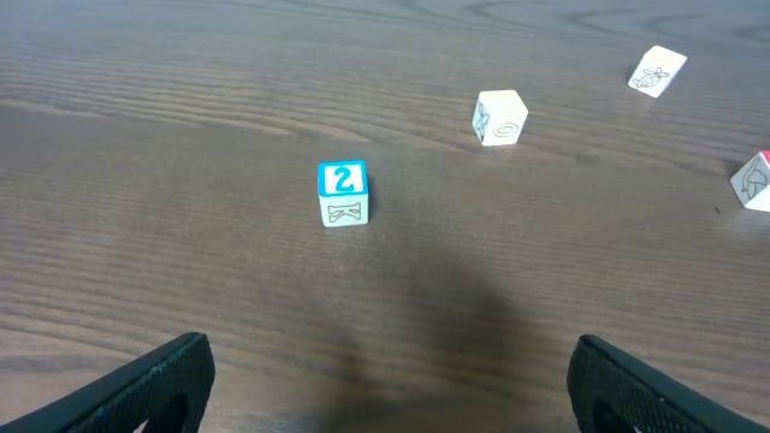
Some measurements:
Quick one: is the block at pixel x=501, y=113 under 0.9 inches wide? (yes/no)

No.

